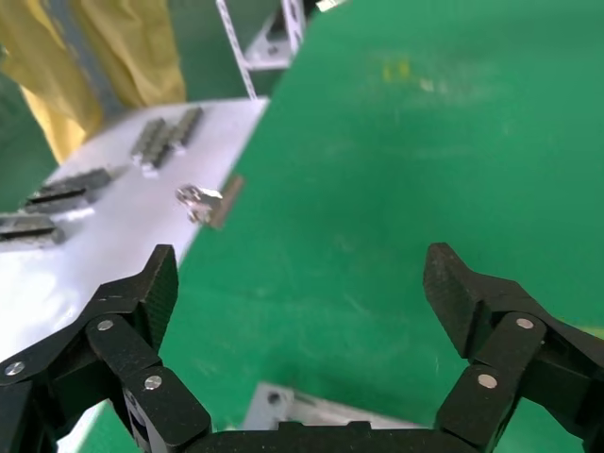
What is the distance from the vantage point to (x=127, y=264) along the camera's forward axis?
22.49 inches

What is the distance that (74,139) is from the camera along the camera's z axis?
837 mm

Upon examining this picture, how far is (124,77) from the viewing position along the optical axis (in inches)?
34.12

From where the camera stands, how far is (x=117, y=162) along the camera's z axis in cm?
74.6

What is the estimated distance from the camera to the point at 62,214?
0.685 meters
